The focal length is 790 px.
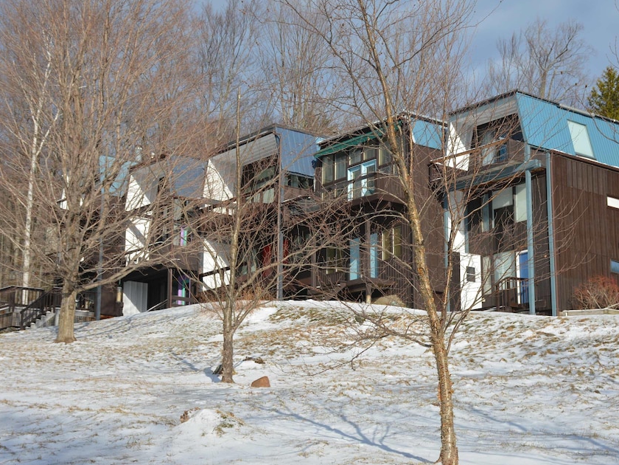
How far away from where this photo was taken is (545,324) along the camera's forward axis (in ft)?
66.7

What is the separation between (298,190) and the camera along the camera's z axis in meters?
32.8

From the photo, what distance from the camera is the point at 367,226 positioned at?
27.0 m

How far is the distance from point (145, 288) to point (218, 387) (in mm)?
21894

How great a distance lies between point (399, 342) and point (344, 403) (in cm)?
607

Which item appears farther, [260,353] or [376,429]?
[260,353]

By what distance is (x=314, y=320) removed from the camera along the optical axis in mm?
24798

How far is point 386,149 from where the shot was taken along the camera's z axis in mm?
10673

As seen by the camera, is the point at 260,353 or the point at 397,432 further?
the point at 260,353

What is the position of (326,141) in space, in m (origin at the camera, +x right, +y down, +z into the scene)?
(0.36, -1.90, 16.42)

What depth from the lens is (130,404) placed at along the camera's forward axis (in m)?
14.6

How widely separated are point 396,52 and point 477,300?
350 cm

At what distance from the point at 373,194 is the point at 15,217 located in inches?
469

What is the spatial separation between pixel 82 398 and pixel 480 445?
738cm

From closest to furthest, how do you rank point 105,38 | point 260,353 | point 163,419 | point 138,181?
point 163,419
point 260,353
point 105,38
point 138,181

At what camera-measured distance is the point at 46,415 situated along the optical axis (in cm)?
1279

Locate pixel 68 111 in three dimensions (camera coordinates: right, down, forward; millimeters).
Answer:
(-7135, -3566, 23577)

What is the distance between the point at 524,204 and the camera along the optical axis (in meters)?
27.1

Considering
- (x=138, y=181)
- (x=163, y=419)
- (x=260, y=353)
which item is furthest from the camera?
(x=138, y=181)

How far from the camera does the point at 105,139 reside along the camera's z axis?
2485 centimetres

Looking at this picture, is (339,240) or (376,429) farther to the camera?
(339,240)

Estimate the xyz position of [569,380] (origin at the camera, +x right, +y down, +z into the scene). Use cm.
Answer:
(527, 299, 1582)

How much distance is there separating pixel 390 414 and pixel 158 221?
13.3m
